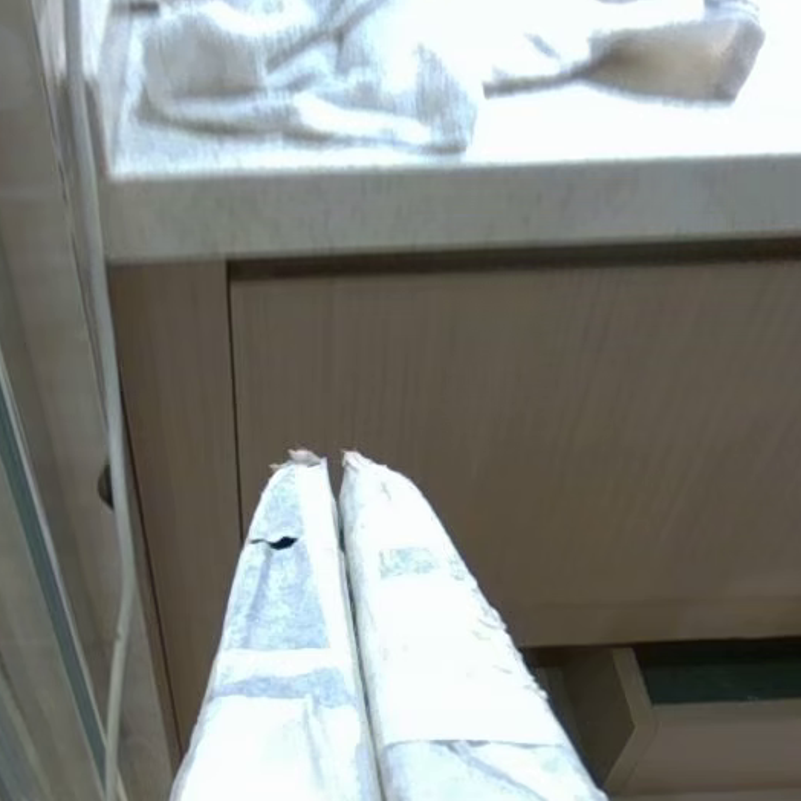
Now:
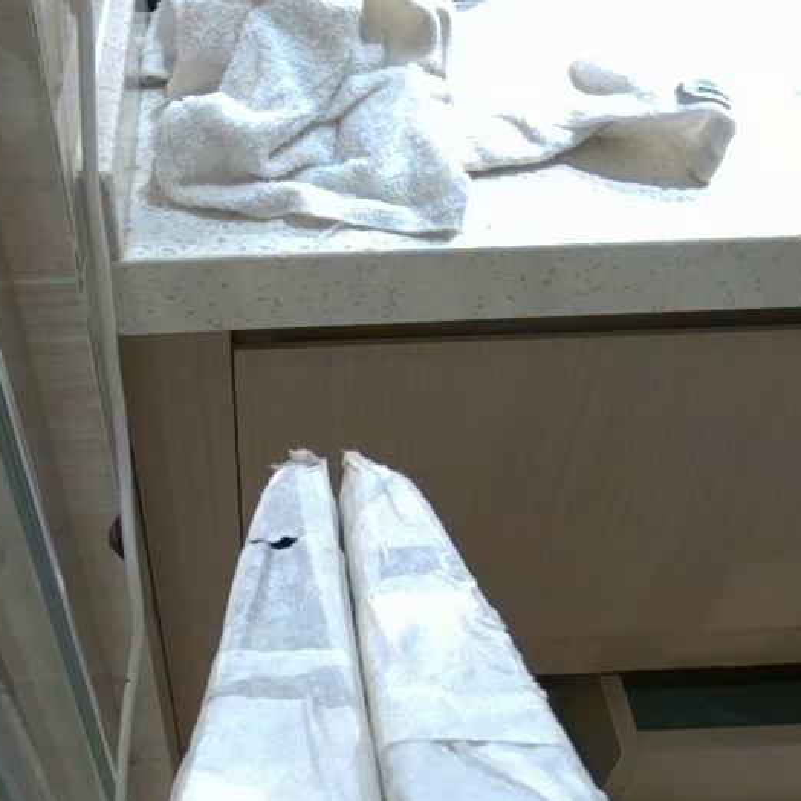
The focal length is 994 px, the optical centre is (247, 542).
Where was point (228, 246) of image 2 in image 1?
[224, 163]
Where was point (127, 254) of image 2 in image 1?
[116, 171]
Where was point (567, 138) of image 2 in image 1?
[586, 54]
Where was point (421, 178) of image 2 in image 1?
[429, 91]
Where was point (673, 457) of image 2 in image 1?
[693, 406]
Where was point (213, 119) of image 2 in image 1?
[207, 31]
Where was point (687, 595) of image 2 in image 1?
[705, 558]
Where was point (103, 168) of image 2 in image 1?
[88, 71]
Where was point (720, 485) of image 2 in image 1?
[742, 436]
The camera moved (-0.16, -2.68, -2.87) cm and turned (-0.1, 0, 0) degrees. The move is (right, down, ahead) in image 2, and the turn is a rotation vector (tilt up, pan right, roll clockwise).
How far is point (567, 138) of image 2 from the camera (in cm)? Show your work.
Same point in image 1: (586, 54)
Lens distortion: small
Corrected for the turn = (586, 54) rotated by (0.1, 0, 0) degrees = (586, 52)
Parallax in y = 52 - 138 = -86 px
Pixels from centre = 52 - 542 = -490 px
Depth = (focal length · move down - pixels from centre · move ahead) / parallax = (994 · (-2.68) - (-490) · (-2.87)) / (-86) = (-2663.92 - 1406.3) / (-86) = -4070.22 / (-86) = 47.3 cm
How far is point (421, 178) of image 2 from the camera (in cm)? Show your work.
Same point in image 1: (429, 91)
Lens distortion: small
Corrected for the turn = (429, 91) rotated by (0.1, 0, 0) degrees = (429, 89)
Parallax in y = 89 - 178 = -89 px
Pixels from centre = 89 - 542 = -453 px
Depth = (focal length · move down - pixels from centre · move ahead) / parallax = (994 · (-2.68) - (-453) · (-2.87)) / (-89) = (-2663.92 - 1300.11) / (-89) = -3964.03 / (-89) = 44.5 cm
